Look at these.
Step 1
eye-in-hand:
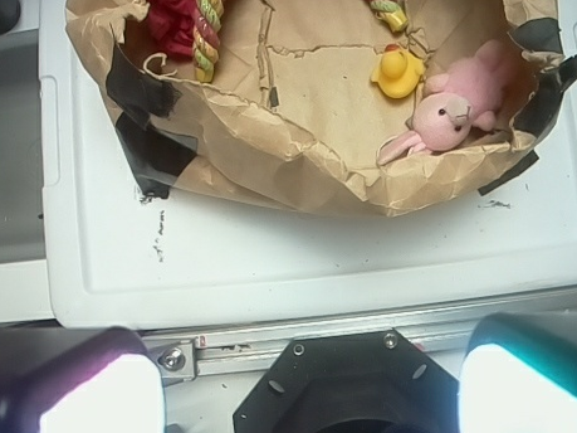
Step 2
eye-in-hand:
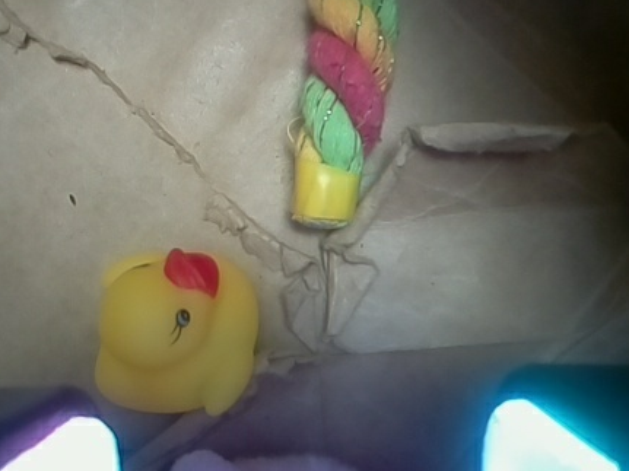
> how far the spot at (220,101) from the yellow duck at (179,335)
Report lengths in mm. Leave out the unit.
54
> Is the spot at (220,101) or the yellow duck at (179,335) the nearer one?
yellow duck at (179,335)
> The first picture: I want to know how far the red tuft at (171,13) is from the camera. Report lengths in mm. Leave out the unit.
273
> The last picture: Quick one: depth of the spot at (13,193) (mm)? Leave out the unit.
100
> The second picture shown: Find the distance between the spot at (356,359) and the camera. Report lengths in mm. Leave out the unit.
107
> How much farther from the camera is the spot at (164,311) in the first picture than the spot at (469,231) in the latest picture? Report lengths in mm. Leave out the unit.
191
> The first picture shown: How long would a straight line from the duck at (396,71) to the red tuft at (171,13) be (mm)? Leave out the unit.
157
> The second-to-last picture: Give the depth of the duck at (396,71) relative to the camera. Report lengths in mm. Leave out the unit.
275
